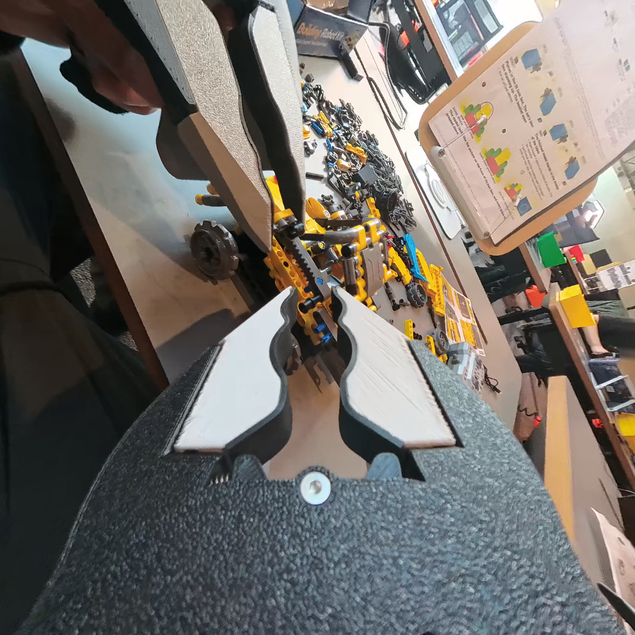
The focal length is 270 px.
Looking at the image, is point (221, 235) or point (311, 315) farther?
point (311, 315)

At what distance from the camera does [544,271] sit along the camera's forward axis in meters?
1.671

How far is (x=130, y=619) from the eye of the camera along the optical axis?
0.122 feet

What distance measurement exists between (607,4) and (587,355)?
6.475 ft

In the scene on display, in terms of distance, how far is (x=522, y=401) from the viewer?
2823 mm

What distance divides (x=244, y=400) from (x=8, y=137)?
13.02 inches

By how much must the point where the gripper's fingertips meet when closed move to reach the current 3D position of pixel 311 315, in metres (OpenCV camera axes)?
(-0.004, 0.012, 0.038)

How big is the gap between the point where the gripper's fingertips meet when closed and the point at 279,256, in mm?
48

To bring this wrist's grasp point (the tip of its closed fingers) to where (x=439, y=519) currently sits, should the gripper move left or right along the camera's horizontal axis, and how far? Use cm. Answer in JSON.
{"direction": "right", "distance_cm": 2.2}

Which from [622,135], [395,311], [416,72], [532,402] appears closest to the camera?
[395,311]

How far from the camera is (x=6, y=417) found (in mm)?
165

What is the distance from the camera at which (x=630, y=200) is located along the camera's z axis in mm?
4240

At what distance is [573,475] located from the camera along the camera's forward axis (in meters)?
0.402

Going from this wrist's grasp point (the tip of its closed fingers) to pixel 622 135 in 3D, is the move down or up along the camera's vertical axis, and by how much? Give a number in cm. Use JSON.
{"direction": "up", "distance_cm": 32.9}

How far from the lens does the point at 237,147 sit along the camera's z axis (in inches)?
4.50

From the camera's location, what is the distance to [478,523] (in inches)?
1.85

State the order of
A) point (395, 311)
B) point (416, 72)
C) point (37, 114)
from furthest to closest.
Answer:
1. point (416, 72)
2. point (395, 311)
3. point (37, 114)

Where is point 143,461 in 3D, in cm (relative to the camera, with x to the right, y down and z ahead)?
(-3.9, 3.2, 6.0)

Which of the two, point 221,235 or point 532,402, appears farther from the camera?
point 532,402

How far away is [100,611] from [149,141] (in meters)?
0.250

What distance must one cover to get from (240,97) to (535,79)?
0.616 metres

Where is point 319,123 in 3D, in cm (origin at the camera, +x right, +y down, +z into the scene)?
(0.2, -26.3, 36.1)

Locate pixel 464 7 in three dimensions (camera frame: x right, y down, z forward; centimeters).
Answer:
(110.8, -233.9, 200.8)

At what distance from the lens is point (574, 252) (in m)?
3.352

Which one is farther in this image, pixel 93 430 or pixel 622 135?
pixel 622 135

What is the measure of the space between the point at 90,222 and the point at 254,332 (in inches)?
5.65

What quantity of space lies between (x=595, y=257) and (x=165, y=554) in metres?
5.997
